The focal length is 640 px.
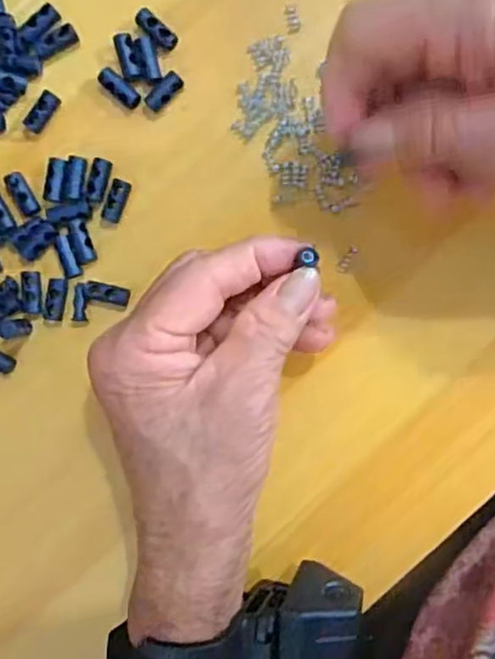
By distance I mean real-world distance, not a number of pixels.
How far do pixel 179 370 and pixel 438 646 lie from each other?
183 mm

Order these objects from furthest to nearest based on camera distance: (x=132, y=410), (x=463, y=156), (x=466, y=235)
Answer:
(x=466, y=235)
(x=132, y=410)
(x=463, y=156)

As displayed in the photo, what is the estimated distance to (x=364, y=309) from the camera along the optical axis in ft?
0.93

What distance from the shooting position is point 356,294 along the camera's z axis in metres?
0.28

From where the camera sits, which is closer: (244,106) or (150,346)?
(150,346)

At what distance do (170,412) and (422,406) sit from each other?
0.402 feet

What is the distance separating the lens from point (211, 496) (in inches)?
8.80

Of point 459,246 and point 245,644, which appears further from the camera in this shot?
point 459,246

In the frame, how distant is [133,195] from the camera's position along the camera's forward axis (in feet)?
0.94

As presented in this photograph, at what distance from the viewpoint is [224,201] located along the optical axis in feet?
0.94

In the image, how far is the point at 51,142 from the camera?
11.23 inches

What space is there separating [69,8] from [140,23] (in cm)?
3.1

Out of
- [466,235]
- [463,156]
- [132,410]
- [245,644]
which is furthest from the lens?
[466,235]

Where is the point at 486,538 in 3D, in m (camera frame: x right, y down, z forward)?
(0.116, 0.101, 0.298)

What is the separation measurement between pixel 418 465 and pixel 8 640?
0.21 m

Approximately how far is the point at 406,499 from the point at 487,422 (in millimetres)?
51

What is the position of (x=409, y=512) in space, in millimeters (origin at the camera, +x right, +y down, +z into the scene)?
(75, 84, 286)

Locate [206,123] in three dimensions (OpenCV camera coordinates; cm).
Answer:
(-1.7, -8.9, 28.3)

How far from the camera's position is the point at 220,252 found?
0.23m

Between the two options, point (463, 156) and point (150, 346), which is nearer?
point (463, 156)

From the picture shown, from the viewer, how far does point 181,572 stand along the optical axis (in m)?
0.23

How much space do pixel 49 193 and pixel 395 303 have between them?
0.514 feet

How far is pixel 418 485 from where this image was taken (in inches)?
11.25
